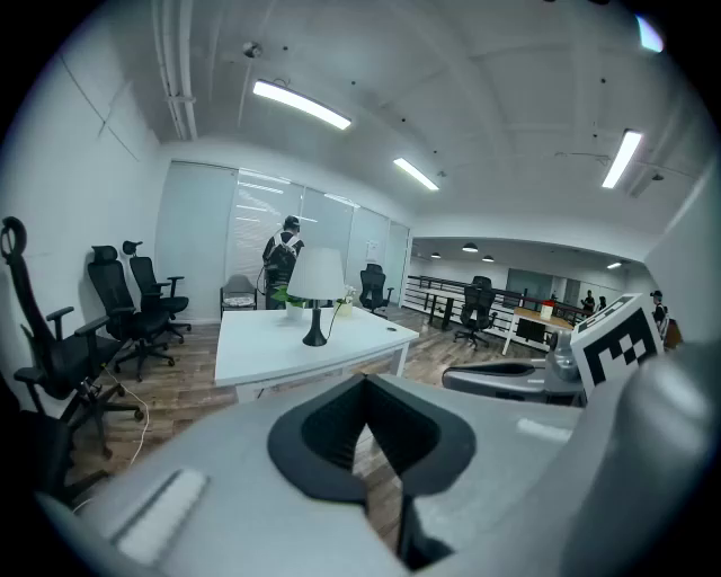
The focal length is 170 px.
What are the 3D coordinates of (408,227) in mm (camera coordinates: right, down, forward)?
(1187, -1623, 4119)

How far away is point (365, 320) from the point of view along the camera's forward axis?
99.6cm

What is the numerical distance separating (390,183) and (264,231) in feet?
9.50

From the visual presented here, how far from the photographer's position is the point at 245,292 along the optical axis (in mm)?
2245

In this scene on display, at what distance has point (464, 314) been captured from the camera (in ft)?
8.22

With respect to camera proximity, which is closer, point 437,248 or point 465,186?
point 465,186

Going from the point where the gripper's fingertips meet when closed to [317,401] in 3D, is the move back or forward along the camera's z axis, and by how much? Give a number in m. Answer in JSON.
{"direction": "back", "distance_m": 0.042}

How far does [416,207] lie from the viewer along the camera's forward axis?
4.11m

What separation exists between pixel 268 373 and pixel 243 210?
2617 mm

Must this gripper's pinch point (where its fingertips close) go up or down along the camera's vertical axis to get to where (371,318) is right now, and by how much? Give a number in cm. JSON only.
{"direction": "down", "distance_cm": 12.3}

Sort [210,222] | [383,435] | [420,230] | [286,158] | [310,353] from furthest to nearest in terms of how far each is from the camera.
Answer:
[420,230] > [286,158] > [210,222] > [310,353] > [383,435]

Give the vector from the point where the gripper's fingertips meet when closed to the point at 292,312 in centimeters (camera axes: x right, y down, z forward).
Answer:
(-35.7, 5.9, 70.2)

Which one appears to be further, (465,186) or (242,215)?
(465,186)

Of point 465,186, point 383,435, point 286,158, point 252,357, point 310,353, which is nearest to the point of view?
point 383,435

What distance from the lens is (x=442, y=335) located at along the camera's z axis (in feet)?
9.23

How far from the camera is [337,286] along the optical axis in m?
0.57

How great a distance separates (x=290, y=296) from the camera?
2.583 ft

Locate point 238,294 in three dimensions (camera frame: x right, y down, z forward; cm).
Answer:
(-182.9, 6.5, 218.8)

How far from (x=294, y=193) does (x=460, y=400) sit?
3.10 m

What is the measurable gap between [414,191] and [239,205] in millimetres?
3721

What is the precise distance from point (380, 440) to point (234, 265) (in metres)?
2.81

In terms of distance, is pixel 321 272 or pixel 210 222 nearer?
pixel 321 272

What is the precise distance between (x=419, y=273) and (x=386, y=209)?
2048 millimetres

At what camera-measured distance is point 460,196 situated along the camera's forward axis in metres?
3.26

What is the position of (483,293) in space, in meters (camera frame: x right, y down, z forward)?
(1.815, 0.049, 2.217)

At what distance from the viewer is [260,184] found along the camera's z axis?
6.911ft

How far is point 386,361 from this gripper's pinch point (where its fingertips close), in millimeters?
1999
